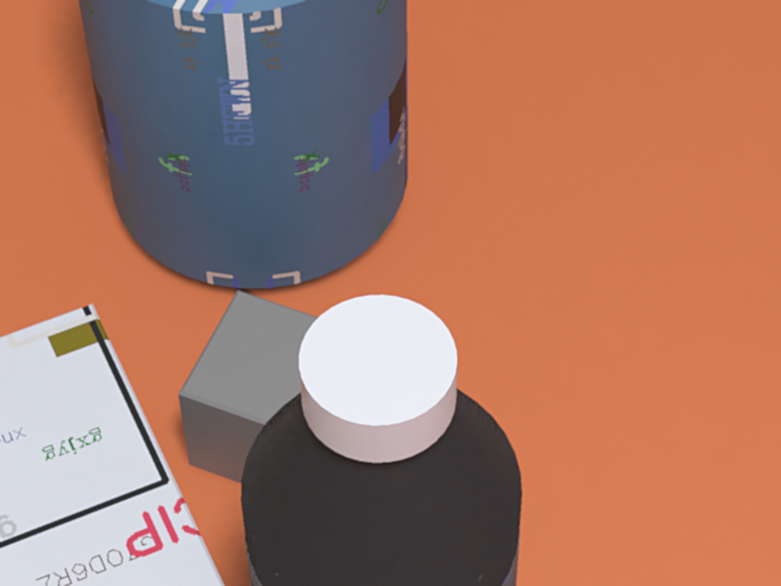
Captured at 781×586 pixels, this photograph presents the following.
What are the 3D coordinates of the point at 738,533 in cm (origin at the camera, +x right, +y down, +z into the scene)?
(9.0, 6.2, 58.1)

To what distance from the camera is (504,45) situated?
0.681 meters

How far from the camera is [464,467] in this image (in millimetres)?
445

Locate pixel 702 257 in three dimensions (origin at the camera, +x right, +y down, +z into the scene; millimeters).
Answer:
(87, -10, 633)

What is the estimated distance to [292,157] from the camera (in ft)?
1.899

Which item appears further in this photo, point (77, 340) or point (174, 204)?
point (174, 204)

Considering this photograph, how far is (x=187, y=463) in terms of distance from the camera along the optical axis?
1.952 feet

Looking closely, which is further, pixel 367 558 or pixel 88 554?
pixel 88 554

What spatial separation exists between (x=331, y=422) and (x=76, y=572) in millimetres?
114

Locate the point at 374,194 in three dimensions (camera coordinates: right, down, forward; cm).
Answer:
(-0.4, -2.7, 61.4)

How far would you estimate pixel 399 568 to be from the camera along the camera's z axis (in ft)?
1.459

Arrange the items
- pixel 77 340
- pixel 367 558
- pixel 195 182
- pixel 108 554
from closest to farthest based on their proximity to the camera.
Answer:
pixel 367 558, pixel 108 554, pixel 77 340, pixel 195 182

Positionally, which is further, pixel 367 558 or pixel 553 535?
pixel 553 535

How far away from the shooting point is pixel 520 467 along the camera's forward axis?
23.35 inches

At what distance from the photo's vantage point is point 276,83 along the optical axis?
555 mm

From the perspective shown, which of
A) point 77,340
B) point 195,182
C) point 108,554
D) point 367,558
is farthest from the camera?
point 195,182

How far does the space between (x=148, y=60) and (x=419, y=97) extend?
13.4cm

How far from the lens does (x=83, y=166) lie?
0.655 metres

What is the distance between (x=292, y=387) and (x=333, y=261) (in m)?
0.064

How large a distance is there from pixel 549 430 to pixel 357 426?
186mm

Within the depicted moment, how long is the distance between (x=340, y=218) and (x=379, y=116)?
0.108ft

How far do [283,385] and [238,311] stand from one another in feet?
0.086

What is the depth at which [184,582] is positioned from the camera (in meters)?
0.511
